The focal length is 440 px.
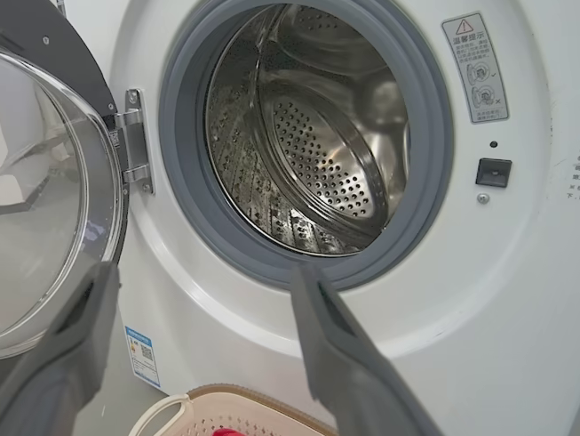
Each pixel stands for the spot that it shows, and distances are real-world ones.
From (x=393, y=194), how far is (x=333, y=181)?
11.8 centimetres

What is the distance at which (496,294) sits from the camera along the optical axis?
40.7 centimetres

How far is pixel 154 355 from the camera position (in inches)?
27.68

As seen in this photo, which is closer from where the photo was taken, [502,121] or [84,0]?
[502,121]

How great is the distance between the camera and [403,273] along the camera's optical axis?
46.3 centimetres

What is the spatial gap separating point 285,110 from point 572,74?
59.1cm

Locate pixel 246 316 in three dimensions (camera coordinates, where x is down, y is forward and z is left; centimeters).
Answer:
(13.3, 58.5, 5.9)

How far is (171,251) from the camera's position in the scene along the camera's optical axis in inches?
24.31

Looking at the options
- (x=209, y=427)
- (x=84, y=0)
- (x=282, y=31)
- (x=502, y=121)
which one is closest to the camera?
(x=502, y=121)

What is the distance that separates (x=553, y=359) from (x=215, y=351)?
1.291 ft

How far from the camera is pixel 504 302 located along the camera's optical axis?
406mm

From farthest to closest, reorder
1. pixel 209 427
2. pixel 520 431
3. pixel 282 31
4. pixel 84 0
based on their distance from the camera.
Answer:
pixel 282 31 → pixel 209 427 → pixel 84 0 → pixel 520 431

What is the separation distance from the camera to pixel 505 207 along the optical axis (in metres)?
0.40

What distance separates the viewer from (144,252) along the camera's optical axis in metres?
0.62

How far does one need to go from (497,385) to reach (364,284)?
0.480ft

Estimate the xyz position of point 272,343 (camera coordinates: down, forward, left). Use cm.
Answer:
(16.1, 56.2, 2.4)

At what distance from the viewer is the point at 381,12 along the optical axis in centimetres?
39.1

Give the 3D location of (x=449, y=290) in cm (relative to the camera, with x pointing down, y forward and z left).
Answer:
(6.8, 44.3, -14.4)

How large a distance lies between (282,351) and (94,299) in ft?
1.61

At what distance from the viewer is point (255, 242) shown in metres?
0.60

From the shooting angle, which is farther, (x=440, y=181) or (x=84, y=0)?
(x=84, y=0)

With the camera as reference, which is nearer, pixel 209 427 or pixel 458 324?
pixel 458 324
